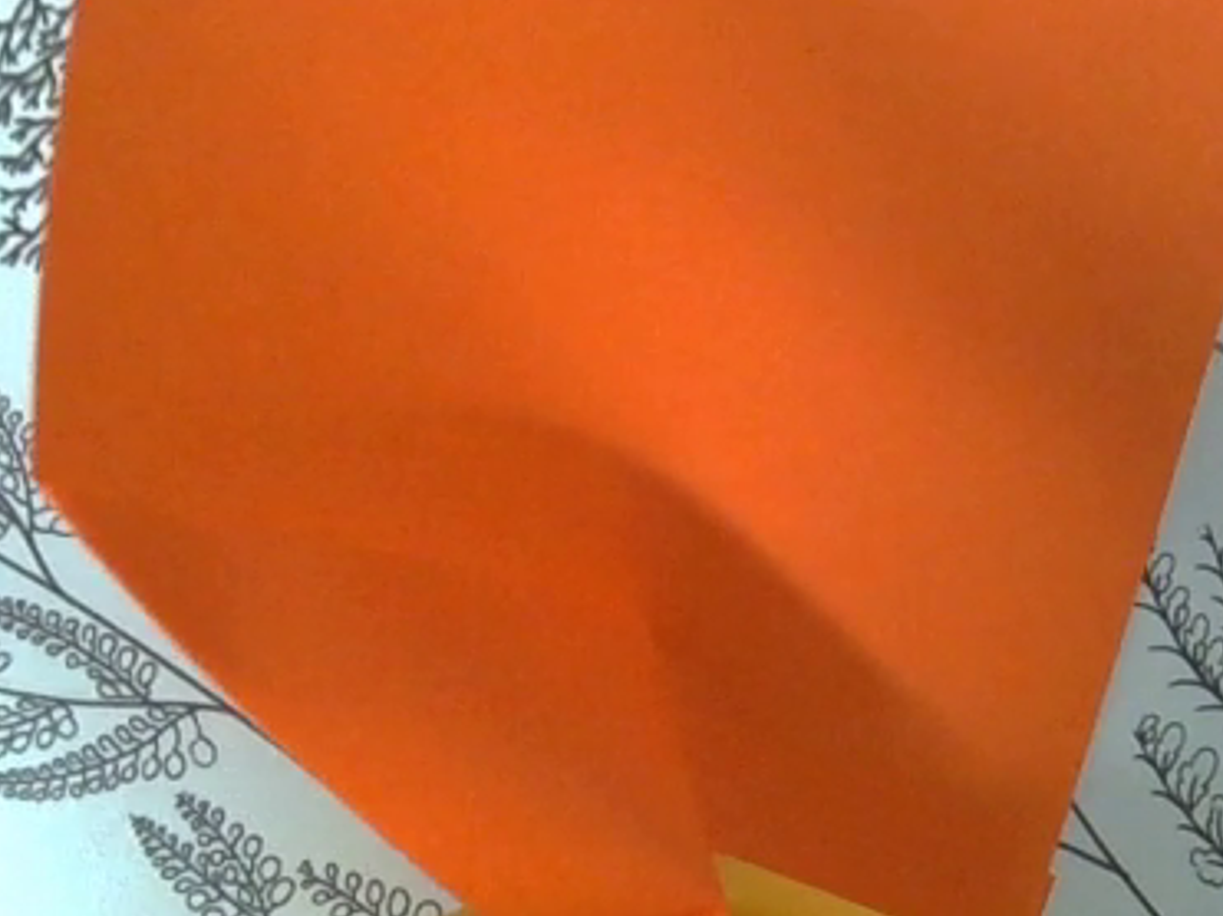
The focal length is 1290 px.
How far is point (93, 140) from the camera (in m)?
0.104
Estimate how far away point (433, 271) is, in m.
0.105
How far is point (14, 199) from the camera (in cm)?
10.5
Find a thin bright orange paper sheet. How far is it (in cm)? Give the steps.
Pixel: (674, 107)
Edges: (59, 179), (1154, 510)
Apparent size = sqrt((1154 - 59)**2 + (510 - 179)**2) = 1144 px
Physical size ~ 9.7 cm
Depth = focal length * physical size / apparent size = 1290 * 9.7 / 1144 = 10.9 cm
